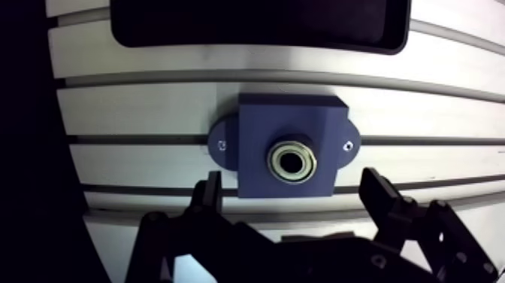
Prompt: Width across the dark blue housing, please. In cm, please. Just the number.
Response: 8.0

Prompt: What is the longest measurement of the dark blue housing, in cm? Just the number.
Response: 11.9

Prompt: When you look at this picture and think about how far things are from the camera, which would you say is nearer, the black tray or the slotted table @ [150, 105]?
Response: black tray

